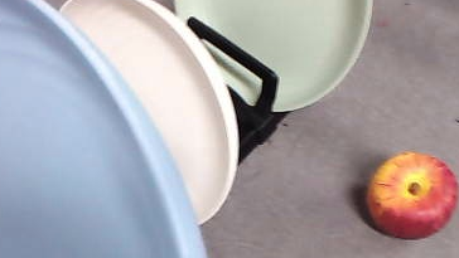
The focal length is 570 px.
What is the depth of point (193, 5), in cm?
54.8
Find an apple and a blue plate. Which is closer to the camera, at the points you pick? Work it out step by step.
Apple: at (411, 198), depth ~ 48.5 cm
Blue plate: at (3, 246), depth ~ 17.4 cm
Comparison: 17.4 < 48.5
Closer: blue plate
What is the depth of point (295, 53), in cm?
52.0
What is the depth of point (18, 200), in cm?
16.8
